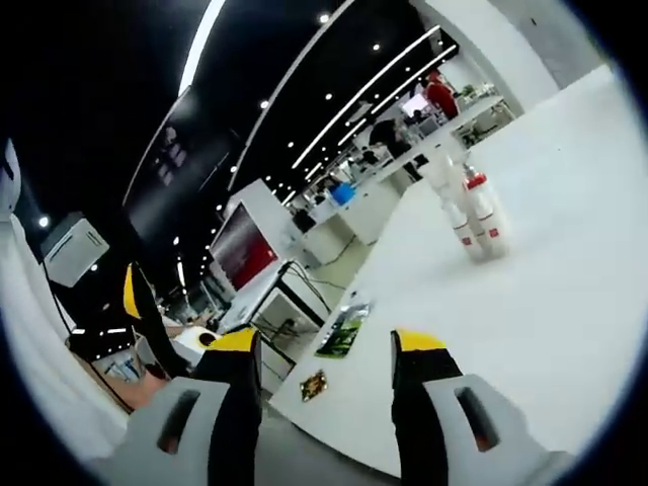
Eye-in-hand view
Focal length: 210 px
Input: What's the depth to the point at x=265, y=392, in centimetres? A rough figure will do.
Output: 158 cm
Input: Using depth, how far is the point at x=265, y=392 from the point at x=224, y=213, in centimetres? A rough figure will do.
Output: 406 cm
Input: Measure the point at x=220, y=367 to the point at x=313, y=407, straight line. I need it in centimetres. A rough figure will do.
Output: 33 cm
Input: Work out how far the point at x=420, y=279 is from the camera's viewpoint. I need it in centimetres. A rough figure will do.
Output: 41 cm
